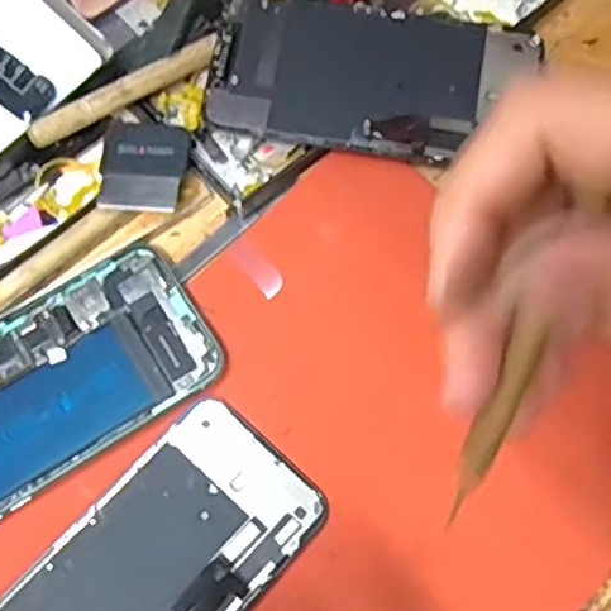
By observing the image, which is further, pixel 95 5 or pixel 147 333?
pixel 95 5

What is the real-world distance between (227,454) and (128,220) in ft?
0.386

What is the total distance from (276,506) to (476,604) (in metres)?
0.085

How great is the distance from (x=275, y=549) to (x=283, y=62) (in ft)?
0.695

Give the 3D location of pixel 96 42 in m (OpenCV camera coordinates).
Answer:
(-0.094, -0.118, 0.350)

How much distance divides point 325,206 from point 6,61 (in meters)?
0.160

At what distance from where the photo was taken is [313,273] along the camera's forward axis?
34.3cm

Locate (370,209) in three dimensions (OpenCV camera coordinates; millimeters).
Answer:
(28, -42, 348)

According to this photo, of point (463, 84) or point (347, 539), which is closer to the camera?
point (347, 539)

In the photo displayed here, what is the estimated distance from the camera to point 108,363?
0.327 metres

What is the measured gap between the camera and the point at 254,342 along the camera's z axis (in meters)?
0.332

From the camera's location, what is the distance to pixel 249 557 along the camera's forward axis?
0.982 ft

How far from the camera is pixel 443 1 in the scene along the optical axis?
1.264ft

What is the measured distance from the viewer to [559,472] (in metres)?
0.313

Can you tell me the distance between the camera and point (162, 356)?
326 mm

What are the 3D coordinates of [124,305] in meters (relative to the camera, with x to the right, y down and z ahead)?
(-0.078, 0.000, 0.335)

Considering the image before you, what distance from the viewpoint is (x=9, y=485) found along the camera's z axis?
0.309 meters

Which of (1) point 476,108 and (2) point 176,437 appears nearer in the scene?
(2) point 176,437

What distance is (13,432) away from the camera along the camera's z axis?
0.317m

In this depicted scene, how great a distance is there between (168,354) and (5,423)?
0.073m
